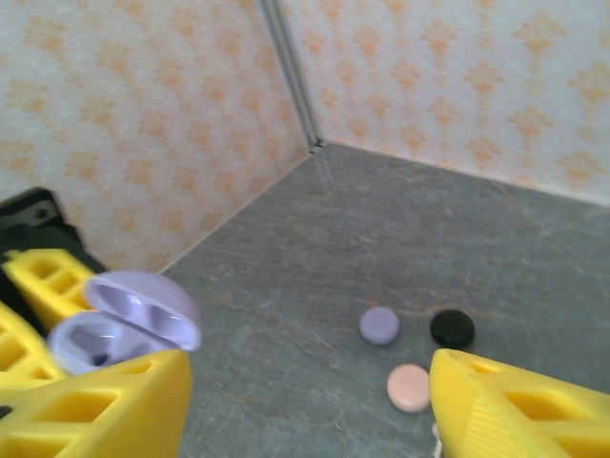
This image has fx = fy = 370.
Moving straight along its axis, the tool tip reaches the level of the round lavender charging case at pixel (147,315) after 42 millimetres.
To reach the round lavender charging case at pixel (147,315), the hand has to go left.
